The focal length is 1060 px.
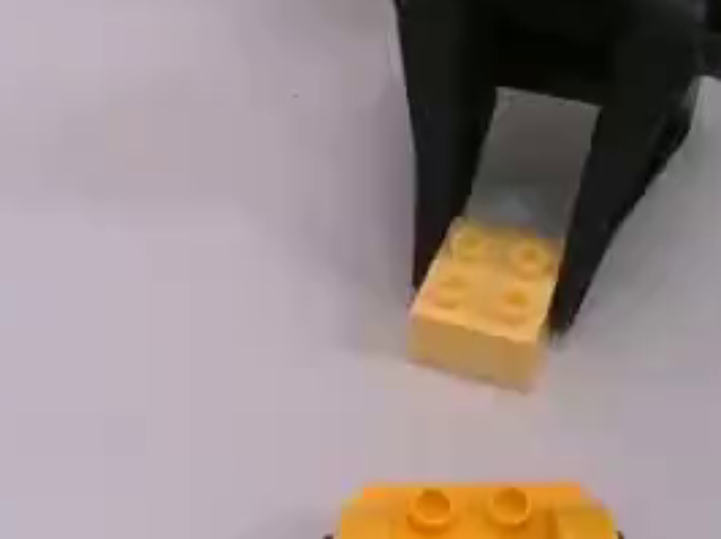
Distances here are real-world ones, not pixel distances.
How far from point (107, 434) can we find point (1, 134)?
0.128 m

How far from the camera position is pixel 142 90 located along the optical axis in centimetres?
36.0

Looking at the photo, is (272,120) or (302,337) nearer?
(302,337)

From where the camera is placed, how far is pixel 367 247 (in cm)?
30.6

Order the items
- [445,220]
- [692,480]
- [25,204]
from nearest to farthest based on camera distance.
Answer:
[692,480] < [445,220] < [25,204]

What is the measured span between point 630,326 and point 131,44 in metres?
0.205

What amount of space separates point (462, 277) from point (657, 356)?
57 mm

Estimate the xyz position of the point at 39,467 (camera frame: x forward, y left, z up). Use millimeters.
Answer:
(259, 76, -47)

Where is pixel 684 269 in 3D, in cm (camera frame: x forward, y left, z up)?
(29.8, -9.3, 0.0)

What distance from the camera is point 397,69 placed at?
36.6 centimetres

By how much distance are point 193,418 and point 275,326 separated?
3.5 centimetres

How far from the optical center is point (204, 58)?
37.2 centimetres

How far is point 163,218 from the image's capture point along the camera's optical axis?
1.041ft

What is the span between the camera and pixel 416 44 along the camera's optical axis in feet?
0.885

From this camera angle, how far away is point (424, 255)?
27.8 cm

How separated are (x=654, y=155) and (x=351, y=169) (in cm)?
10.0

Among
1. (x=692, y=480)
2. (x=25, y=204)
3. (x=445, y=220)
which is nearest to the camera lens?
(x=692, y=480)

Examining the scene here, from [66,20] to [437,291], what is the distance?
0.661 ft

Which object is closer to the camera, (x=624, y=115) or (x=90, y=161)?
(x=624, y=115)

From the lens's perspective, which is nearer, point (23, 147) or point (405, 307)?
point (405, 307)

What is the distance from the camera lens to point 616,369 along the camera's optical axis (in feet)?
0.898

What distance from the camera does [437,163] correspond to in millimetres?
273

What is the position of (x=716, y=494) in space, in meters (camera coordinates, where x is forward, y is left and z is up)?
(0.248, -0.084, -0.053)
